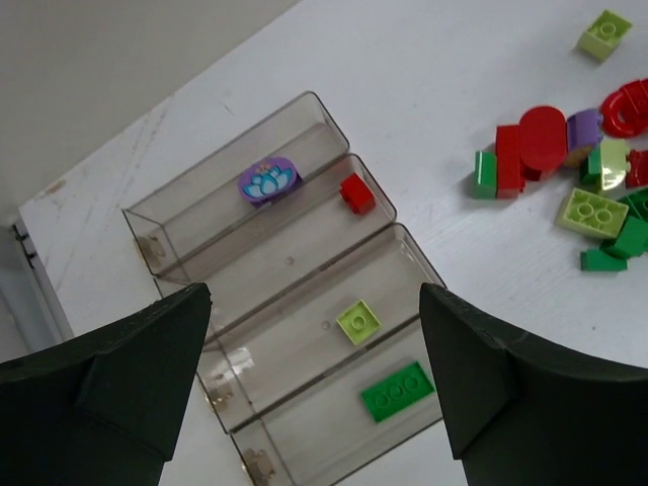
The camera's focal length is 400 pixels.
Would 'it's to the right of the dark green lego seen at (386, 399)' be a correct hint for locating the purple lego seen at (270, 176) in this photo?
no
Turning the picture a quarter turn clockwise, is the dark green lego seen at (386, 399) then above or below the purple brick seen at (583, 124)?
above
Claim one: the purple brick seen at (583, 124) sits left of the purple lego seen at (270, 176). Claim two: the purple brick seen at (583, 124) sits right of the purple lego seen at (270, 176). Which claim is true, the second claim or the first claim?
the second claim
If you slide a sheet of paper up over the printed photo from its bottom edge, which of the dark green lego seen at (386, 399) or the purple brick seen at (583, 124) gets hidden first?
the dark green lego
